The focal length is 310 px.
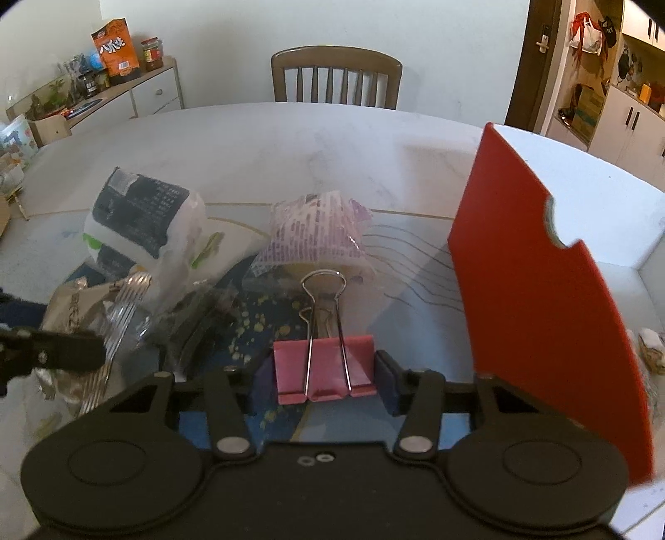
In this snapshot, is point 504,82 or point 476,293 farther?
point 504,82

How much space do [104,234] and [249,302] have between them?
135 mm

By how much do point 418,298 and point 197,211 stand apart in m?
0.162

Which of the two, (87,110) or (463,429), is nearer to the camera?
(463,429)

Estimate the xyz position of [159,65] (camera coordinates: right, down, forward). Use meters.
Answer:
(-0.627, -0.821, 0.824)

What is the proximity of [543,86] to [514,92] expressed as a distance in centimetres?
32.8

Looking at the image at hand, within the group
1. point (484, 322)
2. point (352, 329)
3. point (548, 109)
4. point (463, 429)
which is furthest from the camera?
point (548, 109)

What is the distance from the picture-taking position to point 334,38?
2.654 ft

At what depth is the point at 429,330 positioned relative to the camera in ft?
0.629

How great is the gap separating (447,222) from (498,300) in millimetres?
127

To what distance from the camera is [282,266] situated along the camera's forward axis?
7.31 inches

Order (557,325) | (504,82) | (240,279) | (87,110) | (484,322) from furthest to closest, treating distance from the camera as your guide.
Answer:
(504,82), (87,110), (240,279), (484,322), (557,325)

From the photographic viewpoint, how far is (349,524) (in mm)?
36

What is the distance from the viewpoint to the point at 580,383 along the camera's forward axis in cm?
7.8

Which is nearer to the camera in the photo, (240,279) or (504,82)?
(240,279)

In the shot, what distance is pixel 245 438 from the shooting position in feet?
0.193

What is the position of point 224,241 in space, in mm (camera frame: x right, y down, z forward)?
(-83, -34, 242)

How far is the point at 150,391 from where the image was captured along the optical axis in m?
0.076

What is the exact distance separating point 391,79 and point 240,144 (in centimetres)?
72.8

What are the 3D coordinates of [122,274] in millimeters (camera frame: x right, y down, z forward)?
(-151, -7, 194)

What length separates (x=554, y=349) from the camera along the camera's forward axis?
0.320ft

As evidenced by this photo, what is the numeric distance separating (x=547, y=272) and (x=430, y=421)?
0.300 ft

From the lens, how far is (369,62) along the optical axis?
809 mm
